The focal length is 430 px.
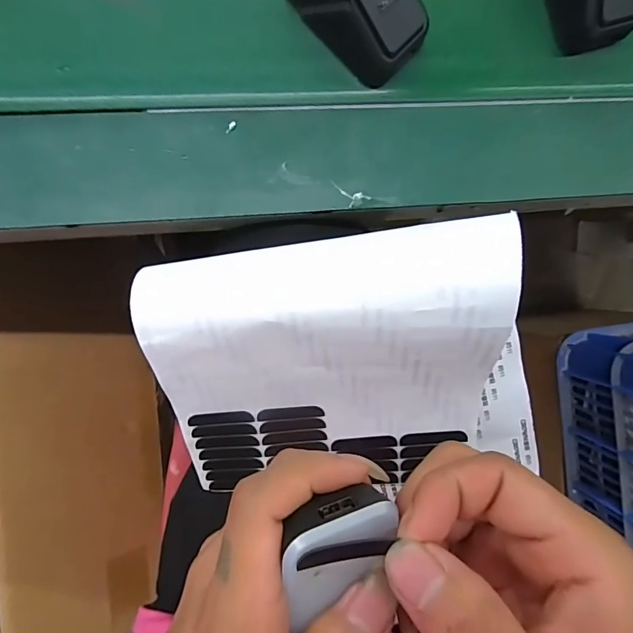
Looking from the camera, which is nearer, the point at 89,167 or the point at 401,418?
the point at 89,167

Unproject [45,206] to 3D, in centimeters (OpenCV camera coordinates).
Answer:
(-12.8, -5.2, 20.5)

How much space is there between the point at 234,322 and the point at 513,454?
0.180 meters

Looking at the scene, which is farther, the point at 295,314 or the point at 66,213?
the point at 66,213

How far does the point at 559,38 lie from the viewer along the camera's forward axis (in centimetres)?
23.5

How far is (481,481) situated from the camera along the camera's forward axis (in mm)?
142

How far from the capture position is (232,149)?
21.4cm

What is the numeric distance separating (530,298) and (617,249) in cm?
21.7

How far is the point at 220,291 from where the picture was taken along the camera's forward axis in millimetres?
194

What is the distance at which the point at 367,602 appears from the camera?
0.473 ft

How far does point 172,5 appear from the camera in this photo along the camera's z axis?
8.43 inches

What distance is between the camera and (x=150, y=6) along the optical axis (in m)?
0.211

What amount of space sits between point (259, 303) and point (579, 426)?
0.566 meters

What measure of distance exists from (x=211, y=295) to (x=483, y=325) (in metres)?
0.119

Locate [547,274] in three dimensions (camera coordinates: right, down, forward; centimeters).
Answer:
(54.1, -9.9, 100.1)

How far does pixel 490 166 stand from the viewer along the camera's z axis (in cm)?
23.7

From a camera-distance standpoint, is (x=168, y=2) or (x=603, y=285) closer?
(x=168, y=2)

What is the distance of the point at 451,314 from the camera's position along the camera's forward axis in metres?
0.179

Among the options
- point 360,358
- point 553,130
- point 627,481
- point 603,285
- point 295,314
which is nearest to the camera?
point 295,314

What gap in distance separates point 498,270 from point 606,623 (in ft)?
0.381

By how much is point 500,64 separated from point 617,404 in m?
0.435

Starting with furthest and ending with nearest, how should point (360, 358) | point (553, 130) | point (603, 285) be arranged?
point (603, 285)
point (553, 130)
point (360, 358)

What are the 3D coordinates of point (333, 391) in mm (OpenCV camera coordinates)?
(9, 40, 228)
